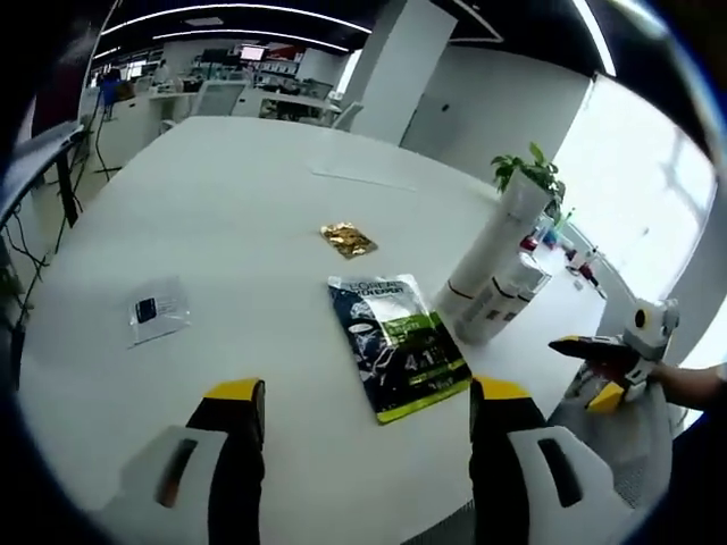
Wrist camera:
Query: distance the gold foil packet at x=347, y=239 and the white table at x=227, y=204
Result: ~18.5 centimetres
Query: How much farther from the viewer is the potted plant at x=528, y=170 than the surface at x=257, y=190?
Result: ~41.4 centimetres
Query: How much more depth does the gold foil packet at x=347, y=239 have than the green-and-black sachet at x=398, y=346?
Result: ~10.6 centimetres
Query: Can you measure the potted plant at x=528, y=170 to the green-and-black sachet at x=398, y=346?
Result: ~96.7 centimetres
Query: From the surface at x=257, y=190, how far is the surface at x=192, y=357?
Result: ~29.2 centimetres
